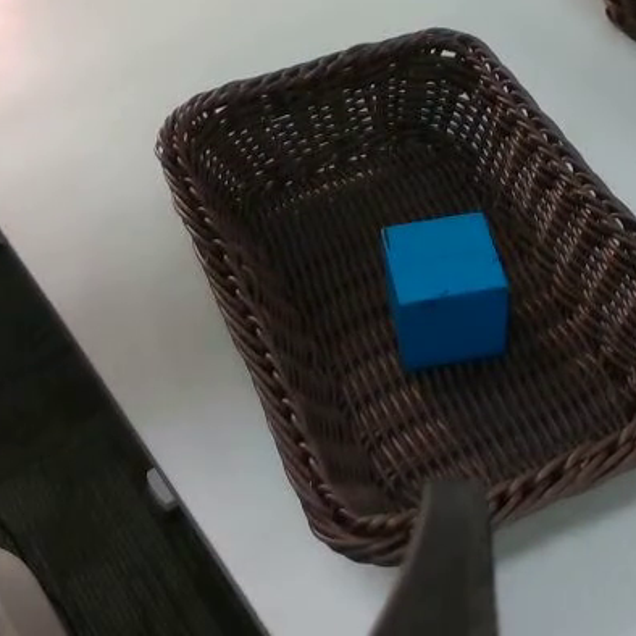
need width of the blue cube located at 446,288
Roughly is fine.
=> 5 centimetres or so.
